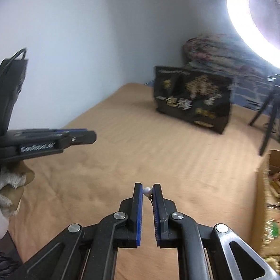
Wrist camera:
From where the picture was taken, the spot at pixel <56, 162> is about 0.34 m away.
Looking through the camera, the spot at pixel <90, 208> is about 0.23 m away.
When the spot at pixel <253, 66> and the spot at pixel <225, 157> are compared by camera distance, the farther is the spot at pixel <253, 66>.
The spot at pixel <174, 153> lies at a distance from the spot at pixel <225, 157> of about 0.11 m.
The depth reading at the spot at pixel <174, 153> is 0.31 m.
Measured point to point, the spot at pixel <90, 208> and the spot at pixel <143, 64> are 0.73 m apart.
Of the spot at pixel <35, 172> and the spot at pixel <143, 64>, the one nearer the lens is the spot at pixel <35, 172>.
